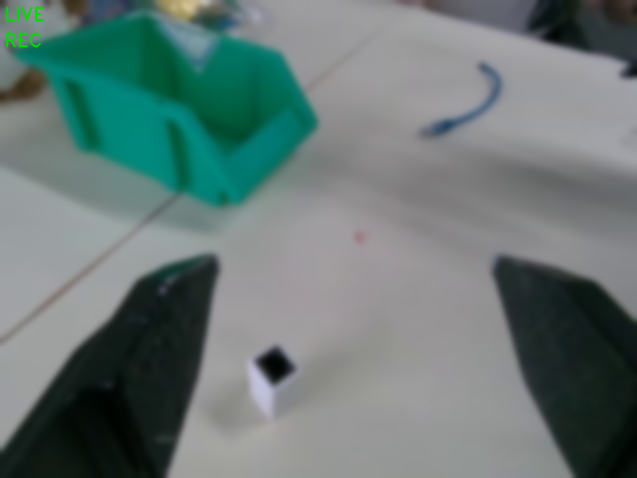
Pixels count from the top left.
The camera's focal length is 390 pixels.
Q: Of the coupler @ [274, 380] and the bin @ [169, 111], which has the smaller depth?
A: The coupler
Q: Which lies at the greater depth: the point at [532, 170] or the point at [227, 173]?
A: The point at [532, 170]
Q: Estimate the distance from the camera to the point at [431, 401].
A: 20.2 cm
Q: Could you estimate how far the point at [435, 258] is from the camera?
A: 27.4 cm
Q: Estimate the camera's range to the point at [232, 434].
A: 18.8 cm
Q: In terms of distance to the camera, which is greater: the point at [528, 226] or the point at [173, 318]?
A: The point at [528, 226]
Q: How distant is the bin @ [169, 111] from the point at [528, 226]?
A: 27.1 cm
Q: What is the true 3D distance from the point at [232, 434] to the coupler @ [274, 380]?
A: 3.7 cm
